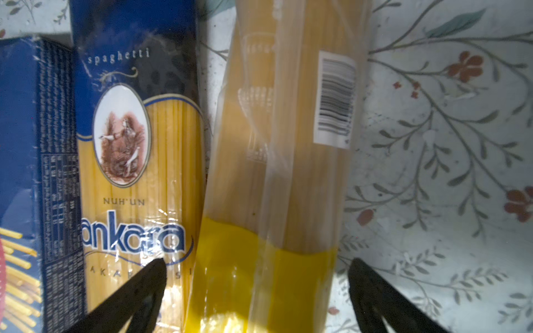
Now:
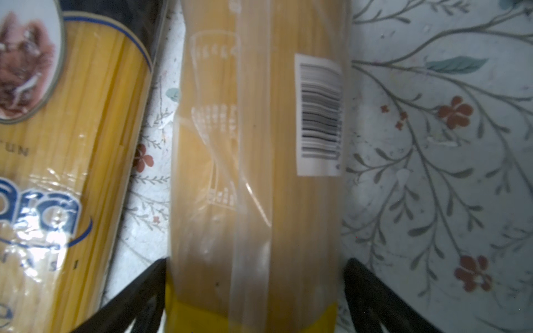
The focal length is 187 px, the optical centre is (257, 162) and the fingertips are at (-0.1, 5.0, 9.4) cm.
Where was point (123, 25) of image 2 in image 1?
[180, 95]
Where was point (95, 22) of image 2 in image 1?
[163, 99]
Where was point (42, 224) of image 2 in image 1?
[163, 248]
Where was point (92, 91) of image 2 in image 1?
[172, 148]
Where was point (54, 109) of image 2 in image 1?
[152, 168]
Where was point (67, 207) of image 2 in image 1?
[176, 232]
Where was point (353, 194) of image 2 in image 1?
[387, 165]
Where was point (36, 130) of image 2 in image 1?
[145, 186]
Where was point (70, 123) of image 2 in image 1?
[163, 174]
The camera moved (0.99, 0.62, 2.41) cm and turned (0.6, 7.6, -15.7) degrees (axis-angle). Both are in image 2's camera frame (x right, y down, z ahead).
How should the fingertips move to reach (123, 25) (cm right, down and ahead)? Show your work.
In image 1: (180, 95)
Lens distortion: small
Corrected for the turn = (180, 95) rotated by (-0.6, -7.6, 15.7) degrees = (173, 70)
Shift in x = 173 - 123 = 50 px
Pixels from centre = 173 - 257 = -84 px
Depth = (focal length · move right - pixels from centre · move ahead) / shift = (187 · 0.99 - (-84) · 2.41) / 50 = (185.13 - (-202.44)) / 50 = 387.57 / 50 = 7.8 cm
Right of the camera ≈ -5.6 cm
Down from the camera ≈ -5.3 cm
From the fingertips = (right, down, depth) - fingertips = (-5.6, -5.3, 7.8) - (-0.1, 5.0, 9.4) = (-5.5, -10.3, -1.6) cm
Between the fingers? no
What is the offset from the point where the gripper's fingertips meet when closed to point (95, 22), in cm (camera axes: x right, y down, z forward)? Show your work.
In image 1: (163, 99)
Lens distortion: small
Corrected for the turn = (163, 99) rotated by (-0.6, -7.6, 15.7) degrees = (153, 68)
Shift in x = 153 - 95 = 58 px
Pixels from centre = 153 - 257 = -104 px
Depth = (focal length · move right - pixels from centre · move ahead) / shift = (187 · 0.99 - (-104) · 2.41) / 58 = (185.13 - (-250.64)) / 58 = 435.77 / 58 = 7.5 cm
Right of the camera ≈ -6.5 cm
Down from the camera ≈ -5.3 cm
From the fingertips = (right, down, depth) - fingertips = (-6.5, -5.3, 7.5) - (-0.1, 5.0, 9.4) = (-6.4, -10.3, -1.9) cm
Between the fingers? no
